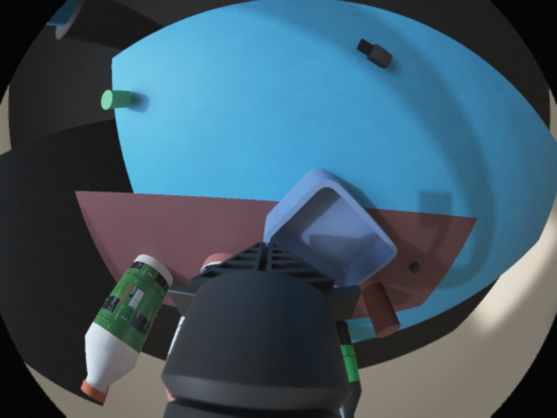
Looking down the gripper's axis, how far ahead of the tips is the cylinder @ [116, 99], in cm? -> Depth-wise, along the approach, the cylinder @ [116, 99] lies in front of the fingers by 1.2 centimetres.
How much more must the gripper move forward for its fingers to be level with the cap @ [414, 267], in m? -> Counting only the direction the gripper points, the cap @ [414, 267] is ahead of the jaw tips by 0.045 metres.
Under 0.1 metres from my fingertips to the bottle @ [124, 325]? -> No
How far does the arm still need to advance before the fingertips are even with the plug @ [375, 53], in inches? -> Moving straight along its axis, the tool tip reaches the level of the plug @ [375, 53] after 0.7 inches.
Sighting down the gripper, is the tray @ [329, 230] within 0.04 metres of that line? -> No
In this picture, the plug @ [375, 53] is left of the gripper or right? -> The plug @ [375, 53] is positioned to the gripper's right.
